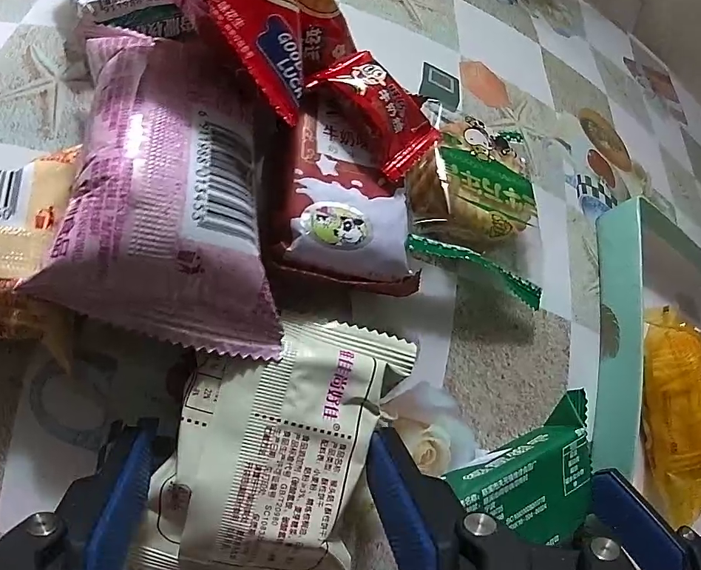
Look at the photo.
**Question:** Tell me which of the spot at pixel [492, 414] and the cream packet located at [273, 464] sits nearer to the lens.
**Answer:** the cream packet located at [273, 464]

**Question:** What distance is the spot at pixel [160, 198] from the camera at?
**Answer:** about 9.0 cm

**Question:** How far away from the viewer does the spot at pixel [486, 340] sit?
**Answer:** about 16.6 cm

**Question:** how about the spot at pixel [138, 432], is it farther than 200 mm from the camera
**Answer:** no

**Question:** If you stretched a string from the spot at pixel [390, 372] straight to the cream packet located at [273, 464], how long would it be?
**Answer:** about 4.0 cm

